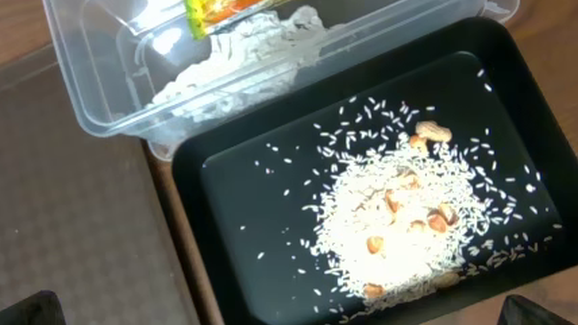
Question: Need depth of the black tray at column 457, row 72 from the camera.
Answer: 35.4 cm or so.

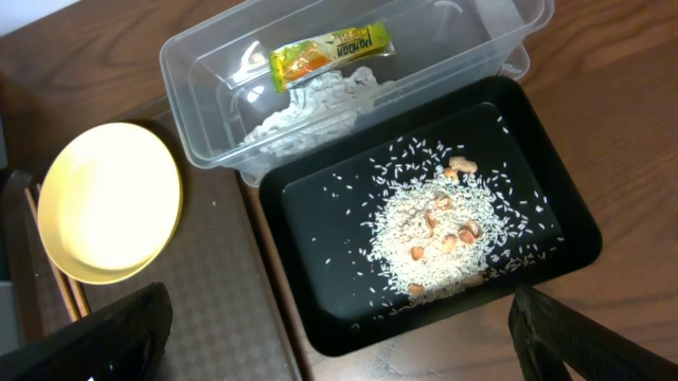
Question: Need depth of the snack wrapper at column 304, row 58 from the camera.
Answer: 36.6 cm or so.

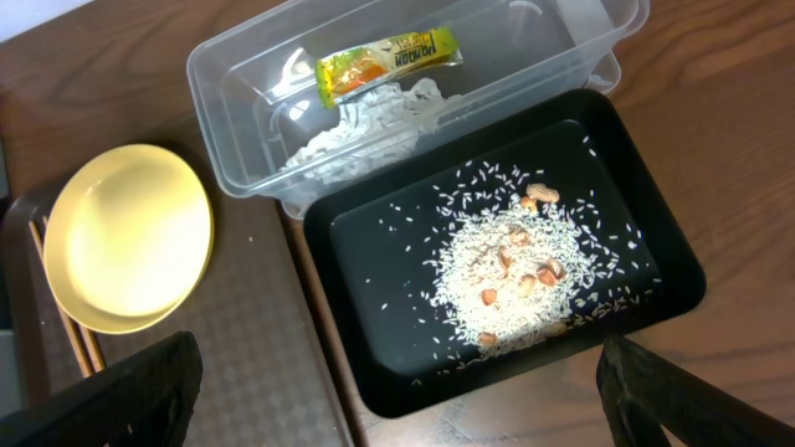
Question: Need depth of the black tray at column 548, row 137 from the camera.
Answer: 35.9 cm or so.

